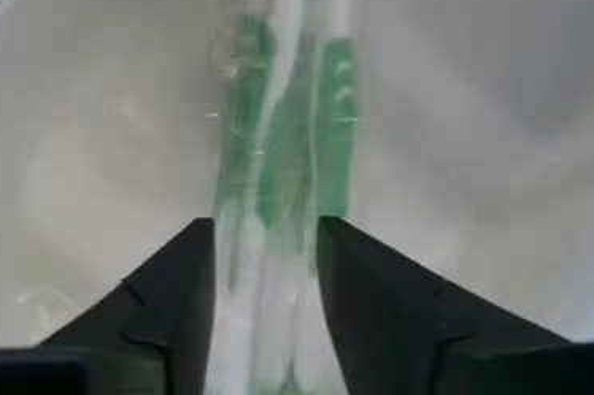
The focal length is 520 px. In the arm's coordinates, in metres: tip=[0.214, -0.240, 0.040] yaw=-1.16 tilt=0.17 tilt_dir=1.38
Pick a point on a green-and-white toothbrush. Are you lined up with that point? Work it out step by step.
Green-and-white toothbrush: at (275, 176)
Going straight down, the gripper lands at: (284, 186)
Gap right in the picture ≈ -0.002 m
Gap up in the picture ≈ 0.002 m
Picture right, in the arm's axes = (cos(yaw), sin(yaw)) = (cos(-1.16), sin(-1.16)) = (0.399, -0.917)
Picture up, in the arm's axes = (-sin(yaw), cos(yaw)) = (0.917, 0.399)
Move = gap right × picture right + gap up × picture up = -0.002 × (0.399, -0.917) + 0.002 × (0.917, 0.399) = (0.001, 0.003) m
New position = tip + move = (0.214, -0.240) + (0.001, 0.003) = (0.215, -0.237) m
Distance to move = √(0.001² + 0.003²) = 0.003 m
Lined up (within 0.02 m)? 0.003 < 0.02, so yes
